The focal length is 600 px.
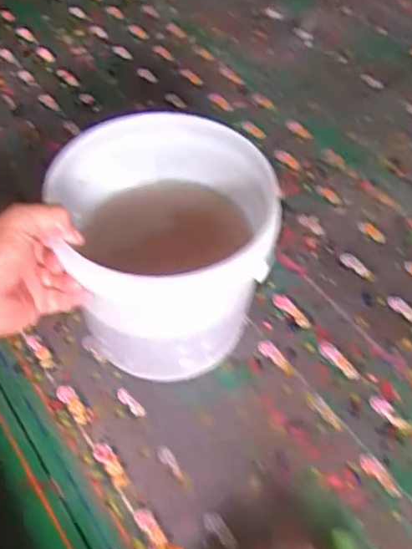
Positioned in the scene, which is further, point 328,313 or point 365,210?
point 365,210

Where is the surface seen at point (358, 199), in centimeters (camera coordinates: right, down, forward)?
(19.6, -9.6, 78.6)

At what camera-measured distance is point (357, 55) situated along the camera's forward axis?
3.275 feet

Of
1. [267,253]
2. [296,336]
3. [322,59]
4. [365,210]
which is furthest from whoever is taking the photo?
[322,59]

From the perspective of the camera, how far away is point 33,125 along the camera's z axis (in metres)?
0.895

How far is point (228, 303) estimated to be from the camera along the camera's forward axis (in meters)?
0.507

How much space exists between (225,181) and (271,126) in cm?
29.4

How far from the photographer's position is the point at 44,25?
3.519ft

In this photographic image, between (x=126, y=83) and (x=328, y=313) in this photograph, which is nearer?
(x=328, y=313)

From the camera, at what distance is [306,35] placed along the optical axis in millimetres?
1018

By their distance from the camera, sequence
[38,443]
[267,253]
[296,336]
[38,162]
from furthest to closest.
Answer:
[38,162] → [296,336] → [38,443] → [267,253]

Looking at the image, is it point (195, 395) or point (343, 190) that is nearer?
point (195, 395)

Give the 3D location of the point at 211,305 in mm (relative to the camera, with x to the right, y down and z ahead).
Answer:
(4, 26, 496)

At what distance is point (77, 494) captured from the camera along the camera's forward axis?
540mm

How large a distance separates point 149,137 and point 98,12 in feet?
2.014

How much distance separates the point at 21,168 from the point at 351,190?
48.4cm

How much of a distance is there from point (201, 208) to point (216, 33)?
53.6 centimetres

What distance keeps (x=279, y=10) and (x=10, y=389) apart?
85.8cm

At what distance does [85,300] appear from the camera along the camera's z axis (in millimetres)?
500

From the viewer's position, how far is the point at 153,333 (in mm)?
518

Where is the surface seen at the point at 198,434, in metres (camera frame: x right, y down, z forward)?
(-0.007, 0.158, 0.579)

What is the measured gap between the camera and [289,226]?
743mm

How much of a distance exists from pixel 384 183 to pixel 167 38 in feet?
1.478
